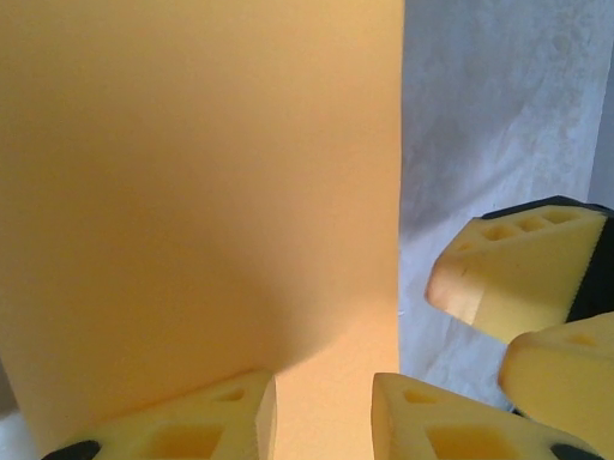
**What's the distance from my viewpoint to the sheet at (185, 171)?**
Roughly 8.0 cm from the viewpoint.

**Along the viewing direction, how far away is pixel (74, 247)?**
7.0 cm.

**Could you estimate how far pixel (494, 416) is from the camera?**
Its depth is about 7.2 cm.

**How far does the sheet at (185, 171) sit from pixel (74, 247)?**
About 2.1 cm, straight-line.

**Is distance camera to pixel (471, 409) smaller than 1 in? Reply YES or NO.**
NO

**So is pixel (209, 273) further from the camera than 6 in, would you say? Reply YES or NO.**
NO

